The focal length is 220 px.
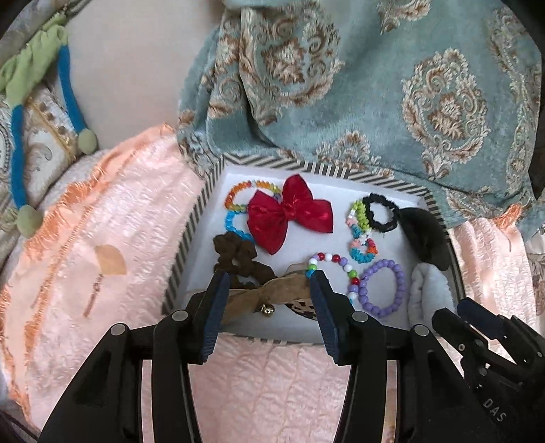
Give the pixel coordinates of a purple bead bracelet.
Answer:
[383,288]

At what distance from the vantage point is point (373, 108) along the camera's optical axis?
0.925 ft

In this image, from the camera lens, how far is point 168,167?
1.072 ft

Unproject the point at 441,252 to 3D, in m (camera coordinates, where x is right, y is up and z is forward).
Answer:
(0.203, -0.035, 0.198)

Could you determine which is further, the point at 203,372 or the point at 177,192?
the point at 177,192

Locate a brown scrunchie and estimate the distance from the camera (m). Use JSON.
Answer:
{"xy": [236, 253], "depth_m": 0.207}

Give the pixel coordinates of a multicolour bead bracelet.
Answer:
(344, 272)

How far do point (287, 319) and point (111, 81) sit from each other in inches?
23.32

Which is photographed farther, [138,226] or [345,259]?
[138,226]

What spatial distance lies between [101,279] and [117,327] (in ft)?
0.664

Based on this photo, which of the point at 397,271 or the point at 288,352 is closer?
the point at 288,352

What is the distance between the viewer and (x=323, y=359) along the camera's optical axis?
16.6 cm

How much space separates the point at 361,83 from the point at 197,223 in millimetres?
312

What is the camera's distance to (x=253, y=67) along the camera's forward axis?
0.246 meters

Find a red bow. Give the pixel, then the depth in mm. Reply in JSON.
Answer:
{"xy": [288, 212], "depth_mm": 245}

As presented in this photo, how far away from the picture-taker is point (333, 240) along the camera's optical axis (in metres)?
0.251

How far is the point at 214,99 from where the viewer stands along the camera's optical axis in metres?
0.277

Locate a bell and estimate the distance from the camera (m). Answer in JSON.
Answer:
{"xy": [267, 310], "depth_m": 0.188}

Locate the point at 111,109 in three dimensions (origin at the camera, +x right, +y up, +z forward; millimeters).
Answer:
(-400, 282, 374)

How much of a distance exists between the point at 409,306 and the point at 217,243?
0.219m

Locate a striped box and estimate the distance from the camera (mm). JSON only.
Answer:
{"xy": [186, 234], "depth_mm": 209}

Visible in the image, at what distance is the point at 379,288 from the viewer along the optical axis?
0.697ft

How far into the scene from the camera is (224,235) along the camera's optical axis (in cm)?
21.7
